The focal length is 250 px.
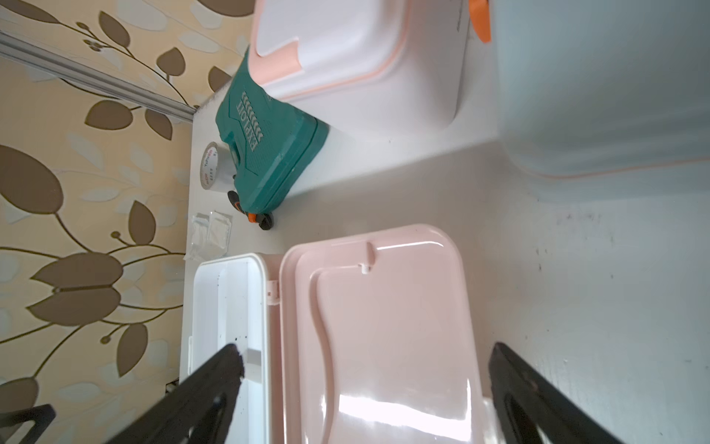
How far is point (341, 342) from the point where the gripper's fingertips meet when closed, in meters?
0.121

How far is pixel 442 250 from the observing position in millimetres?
170

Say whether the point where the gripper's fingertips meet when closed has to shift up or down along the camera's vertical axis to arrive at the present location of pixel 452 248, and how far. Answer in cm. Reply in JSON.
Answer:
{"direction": "up", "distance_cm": 3.2}

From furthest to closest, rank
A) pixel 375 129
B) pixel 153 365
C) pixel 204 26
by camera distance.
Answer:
pixel 153 365, pixel 204 26, pixel 375 129

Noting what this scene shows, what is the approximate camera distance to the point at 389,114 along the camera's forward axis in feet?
0.781

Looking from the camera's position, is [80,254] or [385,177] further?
[80,254]

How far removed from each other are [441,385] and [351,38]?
0.719 feet

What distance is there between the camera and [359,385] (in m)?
0.193

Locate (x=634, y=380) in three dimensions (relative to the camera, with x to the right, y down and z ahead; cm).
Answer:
(19.4, 10.7, 17.5)

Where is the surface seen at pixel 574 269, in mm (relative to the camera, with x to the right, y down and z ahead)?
(172, 38, 199)

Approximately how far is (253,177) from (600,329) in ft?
1.419

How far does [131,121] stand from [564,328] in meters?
0.978

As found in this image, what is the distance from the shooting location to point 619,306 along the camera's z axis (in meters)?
0.182

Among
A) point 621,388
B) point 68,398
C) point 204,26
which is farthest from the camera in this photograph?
point 68,398

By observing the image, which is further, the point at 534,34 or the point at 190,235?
the point at 190,235

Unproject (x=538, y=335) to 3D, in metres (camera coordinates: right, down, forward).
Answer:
(0.150, 0.092, 0.209)

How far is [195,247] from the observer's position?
24.48 inches

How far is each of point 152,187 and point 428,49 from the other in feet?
2.689

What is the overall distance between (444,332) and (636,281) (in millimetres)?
146

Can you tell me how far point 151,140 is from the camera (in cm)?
70.9

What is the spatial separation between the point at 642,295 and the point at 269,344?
28.7 cm

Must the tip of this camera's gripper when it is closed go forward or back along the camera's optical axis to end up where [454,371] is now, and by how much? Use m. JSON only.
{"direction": "forward", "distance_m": 0.065}

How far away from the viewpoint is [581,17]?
0.293 ft

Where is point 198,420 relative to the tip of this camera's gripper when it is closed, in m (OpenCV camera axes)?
(-0.050, 0.007, -0.020)

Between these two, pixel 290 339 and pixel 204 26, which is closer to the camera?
pixel 290 339

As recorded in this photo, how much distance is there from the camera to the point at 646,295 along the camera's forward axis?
6.90 inches

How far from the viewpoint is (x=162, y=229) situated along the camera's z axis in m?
0.708
